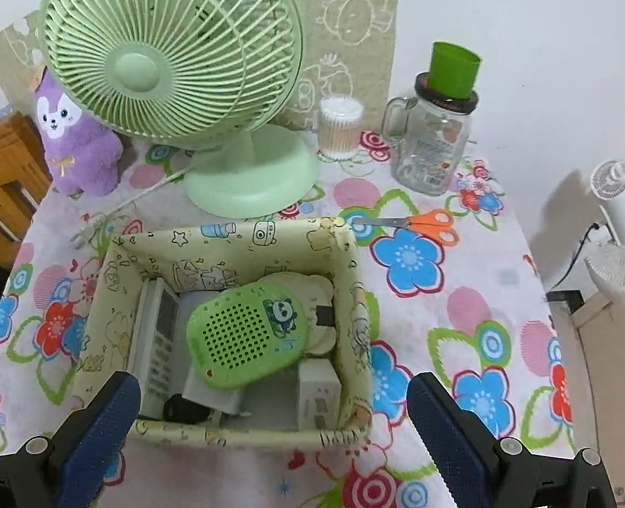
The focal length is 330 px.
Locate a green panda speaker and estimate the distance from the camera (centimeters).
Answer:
(248,339), 23.6 centimeters

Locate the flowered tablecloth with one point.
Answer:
[409,343]

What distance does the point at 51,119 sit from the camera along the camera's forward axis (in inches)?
12.10

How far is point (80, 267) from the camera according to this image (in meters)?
0.333

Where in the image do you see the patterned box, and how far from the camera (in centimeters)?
(103, 302), 21.0 centimeters

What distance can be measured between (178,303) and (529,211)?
0.749 m

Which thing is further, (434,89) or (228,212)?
(228,212)

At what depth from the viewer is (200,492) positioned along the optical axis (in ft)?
0.692

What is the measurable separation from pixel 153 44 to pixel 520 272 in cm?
42.1

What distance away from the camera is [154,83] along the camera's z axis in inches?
7.41

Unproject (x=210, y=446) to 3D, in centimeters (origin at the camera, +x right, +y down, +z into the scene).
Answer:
(-5.6, 10.9, 15.7)

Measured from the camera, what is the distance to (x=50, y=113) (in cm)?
30.3

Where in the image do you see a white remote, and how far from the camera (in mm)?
[160, 339], 251 mm

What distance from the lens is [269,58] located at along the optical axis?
19.1cm

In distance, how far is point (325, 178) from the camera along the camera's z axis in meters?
0.414

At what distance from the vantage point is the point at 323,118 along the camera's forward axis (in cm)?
39.4

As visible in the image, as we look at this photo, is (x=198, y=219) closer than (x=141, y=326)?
No

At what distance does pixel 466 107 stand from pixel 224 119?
241mm

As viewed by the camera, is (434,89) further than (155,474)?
Yes

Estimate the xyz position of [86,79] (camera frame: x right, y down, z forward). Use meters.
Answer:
(-0.165, -0.140, 0.183)

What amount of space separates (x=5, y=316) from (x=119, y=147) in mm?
284
